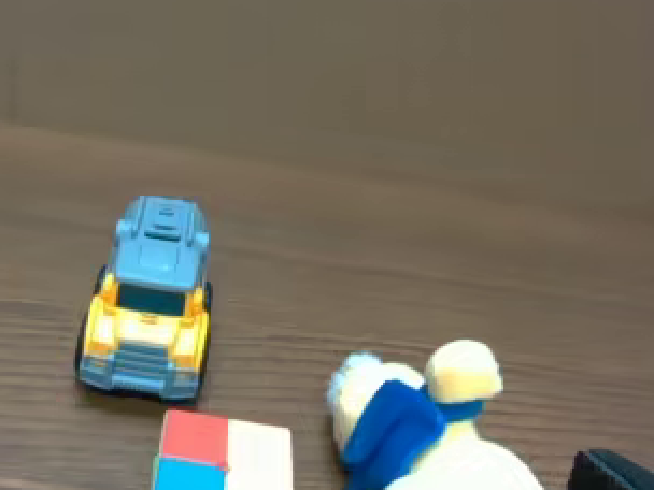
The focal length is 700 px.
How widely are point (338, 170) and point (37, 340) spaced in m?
0.338

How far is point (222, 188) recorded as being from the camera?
21.32 inches

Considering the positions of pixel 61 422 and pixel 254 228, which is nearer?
pixel 61 422

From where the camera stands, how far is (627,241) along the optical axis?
1.684 feet

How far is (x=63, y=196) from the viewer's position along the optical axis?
1.516ft

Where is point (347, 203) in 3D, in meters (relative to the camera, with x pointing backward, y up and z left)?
(-0.565, 0.033, -0.014)

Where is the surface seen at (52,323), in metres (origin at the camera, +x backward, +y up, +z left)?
(-0.340, -0.040, 0.140)

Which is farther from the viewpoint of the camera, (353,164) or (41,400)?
(353,164)

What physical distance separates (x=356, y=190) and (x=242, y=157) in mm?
102

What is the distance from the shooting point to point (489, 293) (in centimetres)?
47.5

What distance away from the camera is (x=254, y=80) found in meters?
0.576

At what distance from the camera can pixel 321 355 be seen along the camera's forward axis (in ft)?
1.291

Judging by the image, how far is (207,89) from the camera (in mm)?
580

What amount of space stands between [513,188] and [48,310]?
1.340 feet

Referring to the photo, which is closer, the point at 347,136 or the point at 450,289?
the point at 450,289

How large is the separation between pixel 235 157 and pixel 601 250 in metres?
0.292

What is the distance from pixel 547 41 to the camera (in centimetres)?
56.4

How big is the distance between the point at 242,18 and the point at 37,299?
302mm

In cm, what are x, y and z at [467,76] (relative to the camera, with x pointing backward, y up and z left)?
(-57.6, 13.5, -10.9)

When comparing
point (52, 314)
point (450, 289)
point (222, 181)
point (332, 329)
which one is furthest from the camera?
point (222, 181)

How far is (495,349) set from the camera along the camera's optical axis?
423 mm

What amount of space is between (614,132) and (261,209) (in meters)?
0.294

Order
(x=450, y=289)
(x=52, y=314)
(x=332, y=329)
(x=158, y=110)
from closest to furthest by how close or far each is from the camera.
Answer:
(x=52, y=314) → (x=332, y=329) → (x=450, y=289) → (x=158, y=110)
